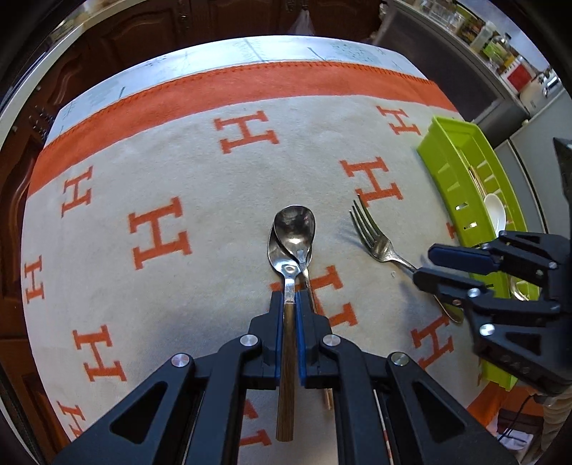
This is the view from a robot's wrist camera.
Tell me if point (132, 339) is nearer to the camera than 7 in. yep
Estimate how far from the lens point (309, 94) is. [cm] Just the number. 18.8
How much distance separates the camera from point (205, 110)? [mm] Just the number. 168
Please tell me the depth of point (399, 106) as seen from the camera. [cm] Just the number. 20.8
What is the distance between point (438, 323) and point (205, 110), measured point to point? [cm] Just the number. 28.4
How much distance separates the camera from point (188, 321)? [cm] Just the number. 12.7
